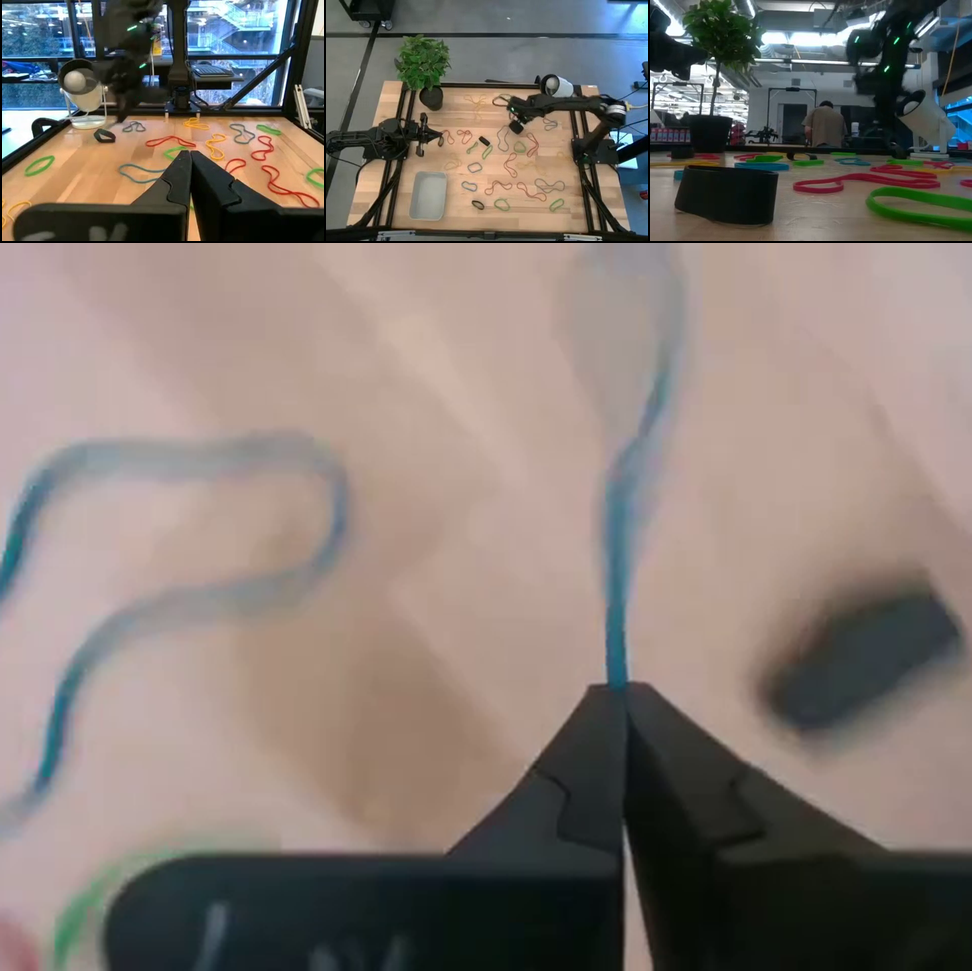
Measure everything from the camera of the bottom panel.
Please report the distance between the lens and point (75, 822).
Around 17.9cm
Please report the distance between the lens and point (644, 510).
Around 18.1cm
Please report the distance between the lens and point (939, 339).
Around 18.1cm
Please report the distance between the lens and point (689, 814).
Around 6.3cm
